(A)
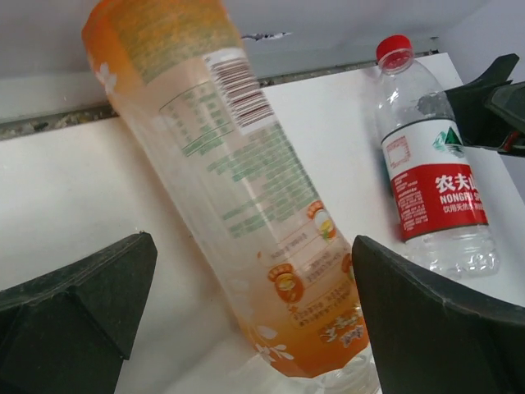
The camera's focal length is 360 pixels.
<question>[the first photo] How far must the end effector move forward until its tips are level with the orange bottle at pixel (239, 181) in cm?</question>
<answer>0.8 cm</answer>
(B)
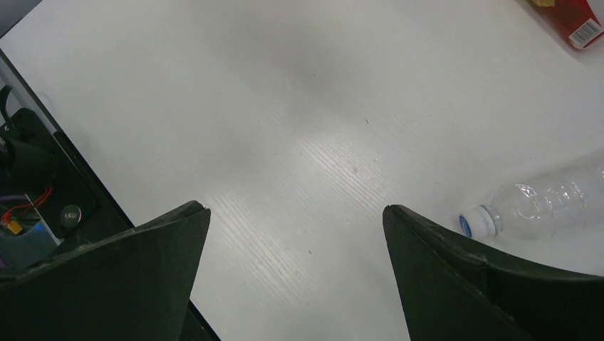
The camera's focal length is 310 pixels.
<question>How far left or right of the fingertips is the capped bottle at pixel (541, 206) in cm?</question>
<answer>22.4 cm to the right</answer>
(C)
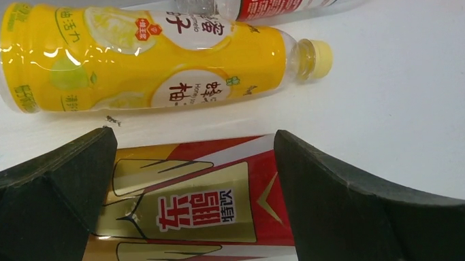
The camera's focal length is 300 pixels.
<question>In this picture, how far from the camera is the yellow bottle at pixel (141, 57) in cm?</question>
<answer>16.8 cm</answer>
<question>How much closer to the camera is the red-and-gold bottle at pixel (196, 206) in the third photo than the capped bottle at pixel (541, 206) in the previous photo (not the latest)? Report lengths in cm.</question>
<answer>13.7 cm</answer>
